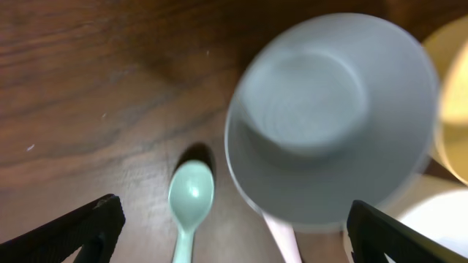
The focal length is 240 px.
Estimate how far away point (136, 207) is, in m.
0.175
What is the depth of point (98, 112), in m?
0.153
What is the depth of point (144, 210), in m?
0.177
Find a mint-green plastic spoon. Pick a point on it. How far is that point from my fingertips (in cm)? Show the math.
Where the fingertips would meet: at (231, 217), depth ≈ 9.5 cm
Mint-green plastic spoon: at (192, 183), depth ≈ 16.5 cm
Ahead = object depth - fingertip depth = 16.5 - 9.5 = 7.0 cm
Right of the fingertips ≈ -2.7 cm
Down from the fingertips ≈ 0.2 cm
Straight-line distance = √(ahead² + right² + down²) = √(7.0² + (-2.7)² + 0.2²) = 7.5 cm
